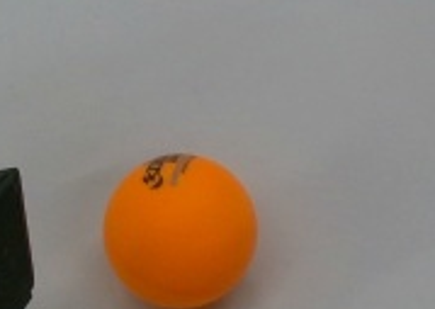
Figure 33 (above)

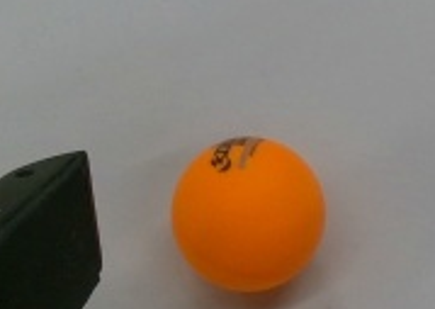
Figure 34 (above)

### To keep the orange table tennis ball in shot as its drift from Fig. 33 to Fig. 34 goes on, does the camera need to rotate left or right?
right

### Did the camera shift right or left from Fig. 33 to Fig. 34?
left

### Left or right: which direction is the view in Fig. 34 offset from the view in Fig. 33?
left

